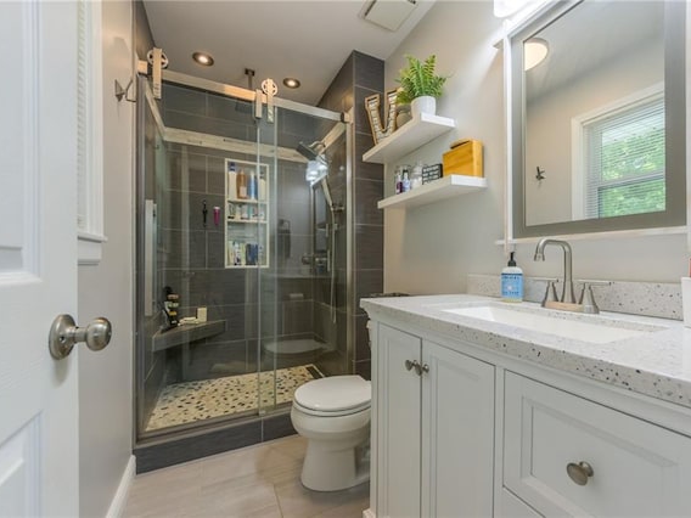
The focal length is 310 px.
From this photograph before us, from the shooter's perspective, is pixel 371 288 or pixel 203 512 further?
pixel 371 288

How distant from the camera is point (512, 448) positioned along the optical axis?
1.96ft

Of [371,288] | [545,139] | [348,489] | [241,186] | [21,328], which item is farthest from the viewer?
[241,186]

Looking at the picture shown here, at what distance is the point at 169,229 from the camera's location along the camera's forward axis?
2.34m

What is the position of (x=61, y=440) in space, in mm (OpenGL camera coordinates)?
(-431, -277, -497)

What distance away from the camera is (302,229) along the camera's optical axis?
253 centimetres

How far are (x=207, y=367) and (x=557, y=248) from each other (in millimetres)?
2532

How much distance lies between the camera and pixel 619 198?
36.6 inches

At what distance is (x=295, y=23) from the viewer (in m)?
1.90

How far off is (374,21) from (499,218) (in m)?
1.43

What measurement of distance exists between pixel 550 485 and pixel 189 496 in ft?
5.05

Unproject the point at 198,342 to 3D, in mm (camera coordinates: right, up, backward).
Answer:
(-1145, -655, -2510)

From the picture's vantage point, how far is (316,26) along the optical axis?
6.28 feet

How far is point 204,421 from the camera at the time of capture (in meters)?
1.83

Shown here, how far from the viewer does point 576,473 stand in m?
0.47

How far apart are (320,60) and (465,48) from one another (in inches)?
45.0

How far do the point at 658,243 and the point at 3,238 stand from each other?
4.46ft

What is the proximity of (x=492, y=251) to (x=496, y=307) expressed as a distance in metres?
0.31

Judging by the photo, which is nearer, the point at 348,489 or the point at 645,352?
the point at 645,352

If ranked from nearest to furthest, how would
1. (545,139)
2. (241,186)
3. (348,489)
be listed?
1. (545,139)
2. (348,489)
3. (241,186)

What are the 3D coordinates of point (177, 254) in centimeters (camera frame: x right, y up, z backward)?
(-125, 3, -239)

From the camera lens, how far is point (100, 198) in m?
1.13

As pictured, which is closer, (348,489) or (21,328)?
(21,328)
